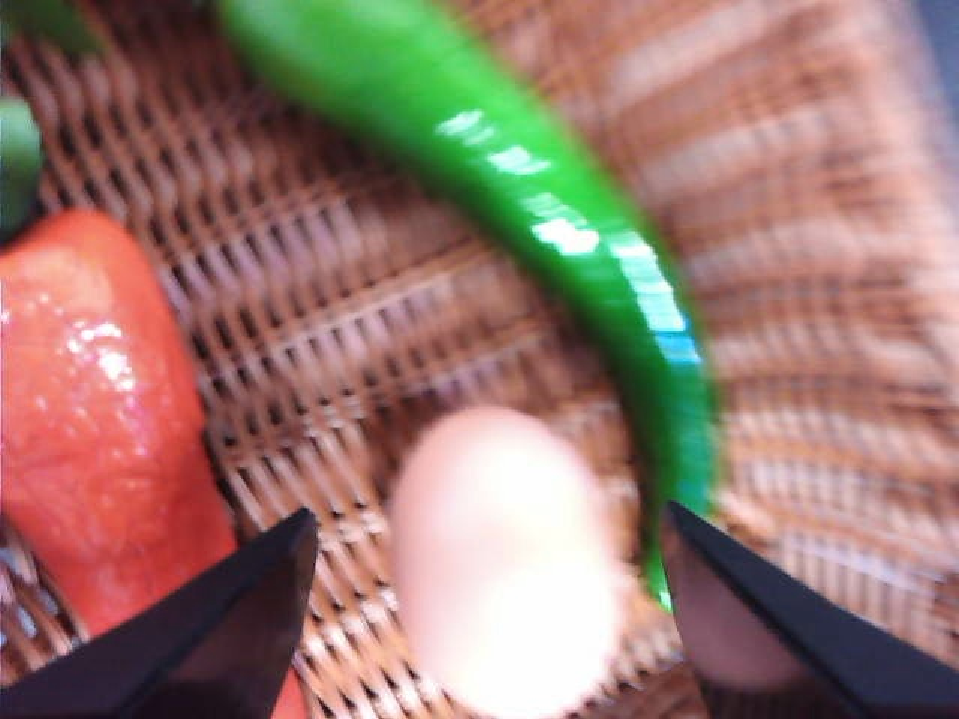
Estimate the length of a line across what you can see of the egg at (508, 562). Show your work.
Real size ~ 4.2 cm
Edge pixels: (393, 581), (613, 545)
Size in pixels = sqrt((613 - 393)**2 + (581 - 545)**2) = 223 px
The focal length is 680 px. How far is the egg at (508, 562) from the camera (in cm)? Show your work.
Distance from the camera = focal length * real size / size in pixels = 680 * 4.2 / 223 = 12.8 cm
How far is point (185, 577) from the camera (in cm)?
11.9
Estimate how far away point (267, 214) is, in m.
0.14
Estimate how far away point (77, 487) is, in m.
0.11
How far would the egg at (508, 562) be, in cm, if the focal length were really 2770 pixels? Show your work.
Distance from the camera = focal length * real size / size in pixels = 2770 * 4.2 / 223 = 52.2 cm
